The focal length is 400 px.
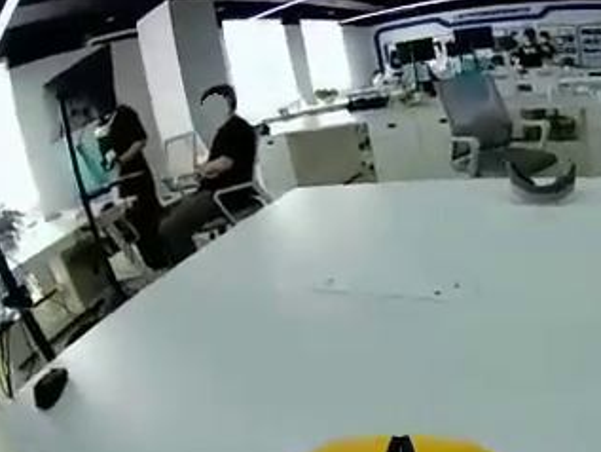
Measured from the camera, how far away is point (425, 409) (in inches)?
15.01

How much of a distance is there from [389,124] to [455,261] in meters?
2.447

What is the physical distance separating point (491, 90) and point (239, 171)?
176.8 cm

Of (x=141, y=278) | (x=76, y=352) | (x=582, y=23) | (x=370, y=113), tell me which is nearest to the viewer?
(x=76, y=352)

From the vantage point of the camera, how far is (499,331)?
45.4 centimetres

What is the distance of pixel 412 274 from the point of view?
66.0 cm

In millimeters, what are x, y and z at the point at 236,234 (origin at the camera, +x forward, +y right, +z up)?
(1132, -185, -22)

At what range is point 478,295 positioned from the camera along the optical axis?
543 mm

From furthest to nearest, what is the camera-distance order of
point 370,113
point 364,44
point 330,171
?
point 364,44 → point 330,171 → point 370,113

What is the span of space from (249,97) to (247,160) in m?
3.434

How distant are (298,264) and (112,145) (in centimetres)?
233.7

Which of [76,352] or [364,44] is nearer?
[76,352]

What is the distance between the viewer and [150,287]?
93.6 centimetres

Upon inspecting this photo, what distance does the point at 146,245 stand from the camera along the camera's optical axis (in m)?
2.668

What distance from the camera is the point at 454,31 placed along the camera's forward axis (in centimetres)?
525.4

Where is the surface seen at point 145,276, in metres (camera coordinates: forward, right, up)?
(2.716, -1.135, -0.334)

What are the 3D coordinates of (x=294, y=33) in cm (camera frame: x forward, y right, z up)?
(592.4, -23.6, 307.1)

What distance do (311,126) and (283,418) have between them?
337.5cm

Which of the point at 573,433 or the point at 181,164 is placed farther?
the point at 181,164

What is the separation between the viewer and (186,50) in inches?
172.83

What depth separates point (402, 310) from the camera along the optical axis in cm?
56.8

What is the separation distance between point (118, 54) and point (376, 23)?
4223mm
